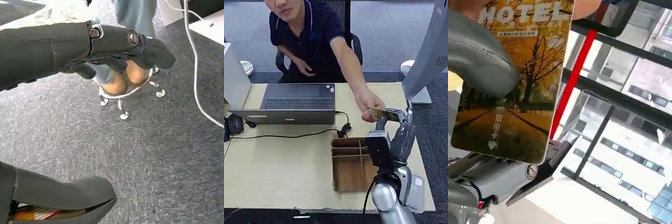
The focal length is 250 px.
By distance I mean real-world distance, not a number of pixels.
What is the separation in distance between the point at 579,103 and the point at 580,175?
1171 millimetres

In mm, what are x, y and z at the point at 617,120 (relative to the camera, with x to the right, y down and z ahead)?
(829, 119, 3882)

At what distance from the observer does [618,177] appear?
402.1 cm

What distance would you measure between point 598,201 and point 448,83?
3559mm

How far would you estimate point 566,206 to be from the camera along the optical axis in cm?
330.7

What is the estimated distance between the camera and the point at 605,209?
3.60 metres

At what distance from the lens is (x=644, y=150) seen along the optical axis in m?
3.89

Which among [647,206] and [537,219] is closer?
[537,219]

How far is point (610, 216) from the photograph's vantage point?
3.51 metres

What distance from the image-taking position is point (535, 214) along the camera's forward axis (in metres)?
3.08

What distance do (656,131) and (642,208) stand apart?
46.34 inches

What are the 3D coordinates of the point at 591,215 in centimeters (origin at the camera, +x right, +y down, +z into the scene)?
(39.2, 134.4, 336.3)

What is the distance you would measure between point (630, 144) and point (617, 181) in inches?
23.92

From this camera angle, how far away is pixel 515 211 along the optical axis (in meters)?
3.15

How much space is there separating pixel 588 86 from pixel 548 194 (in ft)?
5.13

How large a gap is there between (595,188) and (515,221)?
1453 mm

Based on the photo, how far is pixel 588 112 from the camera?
157.22 inches

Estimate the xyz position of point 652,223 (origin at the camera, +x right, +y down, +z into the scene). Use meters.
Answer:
(1.263, 1.557, 3.754)

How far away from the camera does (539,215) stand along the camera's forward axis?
3.07 meters

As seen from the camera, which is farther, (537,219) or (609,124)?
(609,124)
